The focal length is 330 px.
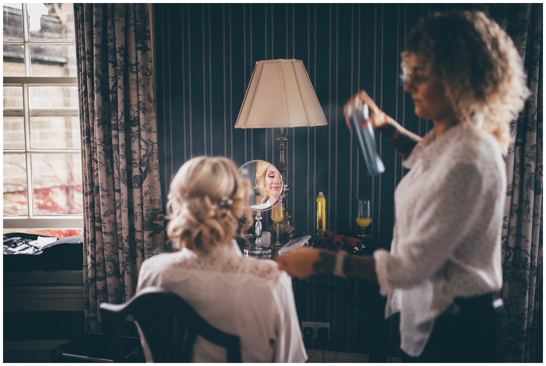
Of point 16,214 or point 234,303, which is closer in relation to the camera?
point 234,303

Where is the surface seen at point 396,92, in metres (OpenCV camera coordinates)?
(0.68, -0.50, 1.84)

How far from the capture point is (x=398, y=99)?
184 centimetres

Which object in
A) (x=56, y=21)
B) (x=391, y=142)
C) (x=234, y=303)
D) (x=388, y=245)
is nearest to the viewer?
(x=234, y=303)

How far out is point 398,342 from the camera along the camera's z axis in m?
1.96

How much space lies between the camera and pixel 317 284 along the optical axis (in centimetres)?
148

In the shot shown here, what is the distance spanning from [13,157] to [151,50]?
3.93 feet

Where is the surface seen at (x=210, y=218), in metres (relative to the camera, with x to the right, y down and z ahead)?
(-0.16, 0.09, 0.86)

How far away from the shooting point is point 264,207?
1712mm

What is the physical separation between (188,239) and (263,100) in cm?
88

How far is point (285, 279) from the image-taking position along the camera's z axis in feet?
2.82

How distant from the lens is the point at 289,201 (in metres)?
2.01

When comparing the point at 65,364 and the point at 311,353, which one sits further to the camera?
the point at 311,353

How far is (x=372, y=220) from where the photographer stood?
1.93 m

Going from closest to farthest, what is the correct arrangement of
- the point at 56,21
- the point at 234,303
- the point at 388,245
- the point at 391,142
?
the point at 234,303 < the point at 391,142 < the point at 388,245 < the point at 56,21

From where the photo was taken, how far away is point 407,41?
891 mm

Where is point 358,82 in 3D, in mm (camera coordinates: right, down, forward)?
(478, -566, 1869)

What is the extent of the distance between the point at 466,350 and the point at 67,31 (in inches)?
102

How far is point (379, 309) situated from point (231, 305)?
32.2 inches

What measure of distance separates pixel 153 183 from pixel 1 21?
3.63 feet

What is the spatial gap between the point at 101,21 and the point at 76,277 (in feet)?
4.85

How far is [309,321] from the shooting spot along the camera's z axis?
79.9 inches

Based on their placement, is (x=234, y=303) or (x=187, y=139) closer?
(x=234, y=303)
